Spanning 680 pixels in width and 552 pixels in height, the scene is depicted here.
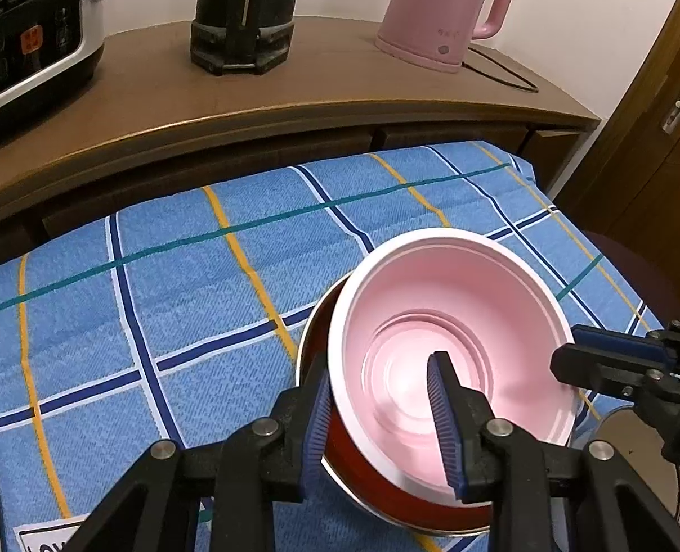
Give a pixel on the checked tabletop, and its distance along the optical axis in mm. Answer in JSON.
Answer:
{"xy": [180, 290], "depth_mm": 190}

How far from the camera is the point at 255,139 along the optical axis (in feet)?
0.904

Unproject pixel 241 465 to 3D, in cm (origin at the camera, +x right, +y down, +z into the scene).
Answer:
(-2.3, 4.1, 6.6)

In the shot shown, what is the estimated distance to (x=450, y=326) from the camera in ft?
0.553

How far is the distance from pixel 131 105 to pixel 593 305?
447 mm

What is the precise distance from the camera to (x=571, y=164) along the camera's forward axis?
74.3cm

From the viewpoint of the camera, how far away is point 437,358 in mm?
112

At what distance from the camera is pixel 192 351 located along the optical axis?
17.1cm

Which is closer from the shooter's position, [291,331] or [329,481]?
[329,481]

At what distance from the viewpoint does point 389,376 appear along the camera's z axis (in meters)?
0.157

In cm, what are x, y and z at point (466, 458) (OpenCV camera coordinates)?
(2.8, 4.2, 6.7)

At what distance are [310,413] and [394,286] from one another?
0.080 metres

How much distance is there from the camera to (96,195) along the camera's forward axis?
21.9cm

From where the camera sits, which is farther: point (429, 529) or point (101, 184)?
point (101, 184)

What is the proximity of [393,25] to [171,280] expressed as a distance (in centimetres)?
45.1

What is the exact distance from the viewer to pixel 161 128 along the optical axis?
8.50 inches

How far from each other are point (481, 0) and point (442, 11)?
76 millimetres

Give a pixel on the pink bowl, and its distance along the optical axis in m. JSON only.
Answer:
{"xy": [456, 335], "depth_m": 0.169}

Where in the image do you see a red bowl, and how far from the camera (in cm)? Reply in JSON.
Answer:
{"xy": [411, 498], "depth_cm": 9.2}

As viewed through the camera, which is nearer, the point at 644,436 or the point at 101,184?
the point at 644,436
